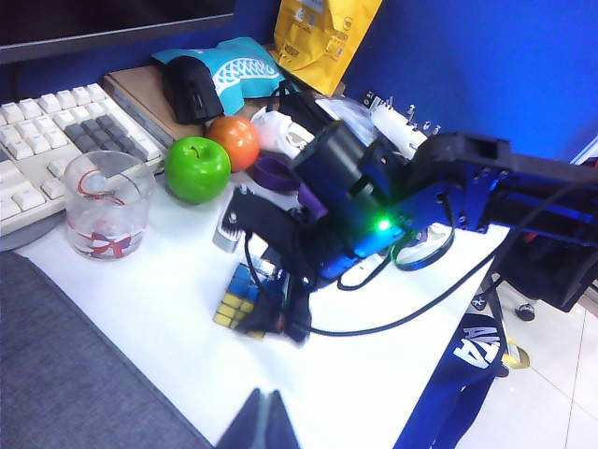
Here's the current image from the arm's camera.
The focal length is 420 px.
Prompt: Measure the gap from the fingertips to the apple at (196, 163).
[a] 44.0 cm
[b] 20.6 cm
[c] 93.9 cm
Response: [a] 44.0 cm

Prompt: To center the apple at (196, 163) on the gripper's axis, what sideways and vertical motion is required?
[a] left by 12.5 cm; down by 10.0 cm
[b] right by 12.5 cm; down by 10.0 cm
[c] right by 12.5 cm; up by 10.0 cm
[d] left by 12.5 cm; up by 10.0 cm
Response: [a] left by 12.5 cm; down by 10.0 cm

